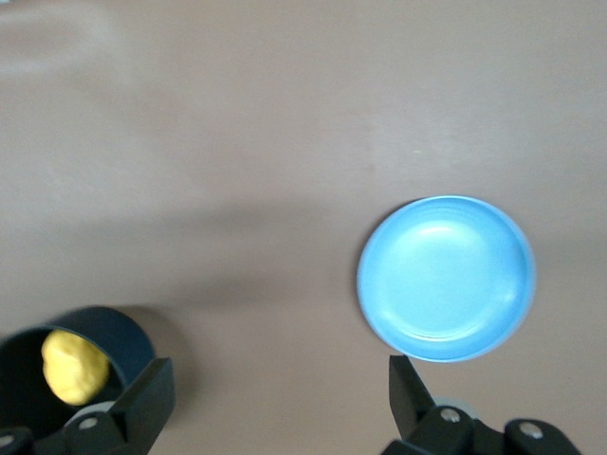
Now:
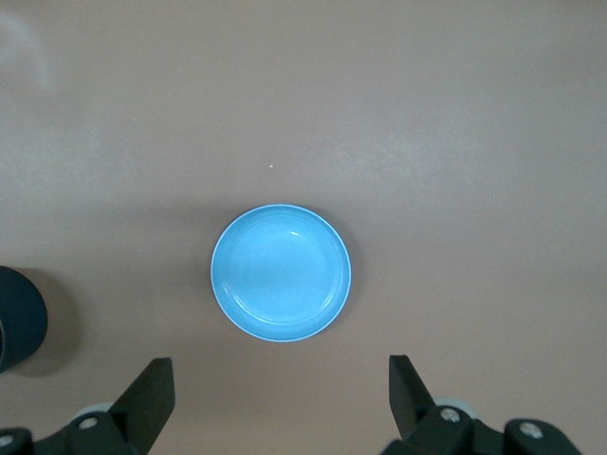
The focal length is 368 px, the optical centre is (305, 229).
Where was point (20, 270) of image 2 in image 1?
[120, 309]
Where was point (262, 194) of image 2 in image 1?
[408, 187]
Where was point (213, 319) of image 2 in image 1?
[358, 343]
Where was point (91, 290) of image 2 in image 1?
[206, 323]
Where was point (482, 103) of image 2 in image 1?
out of view
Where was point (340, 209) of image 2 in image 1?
[505, 194]
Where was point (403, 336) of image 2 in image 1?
[591, 339]
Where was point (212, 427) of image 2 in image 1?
out of view
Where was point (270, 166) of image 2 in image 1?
[416, 151]
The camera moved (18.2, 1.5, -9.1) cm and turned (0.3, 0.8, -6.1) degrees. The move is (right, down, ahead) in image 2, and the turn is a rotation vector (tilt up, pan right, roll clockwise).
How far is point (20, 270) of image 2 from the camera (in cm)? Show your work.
Match in image 1: (120, 309)
Lens distortion: small
With the camera's turn undone = (120, 309) rotated by (-0.3, -0.8, 6.1) degrees = (106, 291)
Shift in x = 106 − 20 = 86 px
Pixels from centre = 106 − 305 = -199 px
Depth = (focal length × move right − pixels from centre × move ahead) / shift = (368 × 18.2 − (-199) × (-9.1)) / 86 = (6697.6 − 1810.9) / 86 = 4886.7 / 86 = 56.8 cm
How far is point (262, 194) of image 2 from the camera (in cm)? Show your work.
Match in image 1: (408, 187)
Lens distortion: small
With the camera's turn undone = (408, 187) rotated by (-0.3, -0.8, 6.1) degrees = (406, 200)
Shift in x = 406 − 262 = 144 px
Pixels from centre = 406 − 305 = 101 px
Depth = (focal length × move right − pixels from centre × move ahead) / shift = (368 × 18.2 − 101 × (-9.1)) / 144 = (6697.6 − (-919.1)) / 144 = 7616.7 / 144 = 52.9 cm
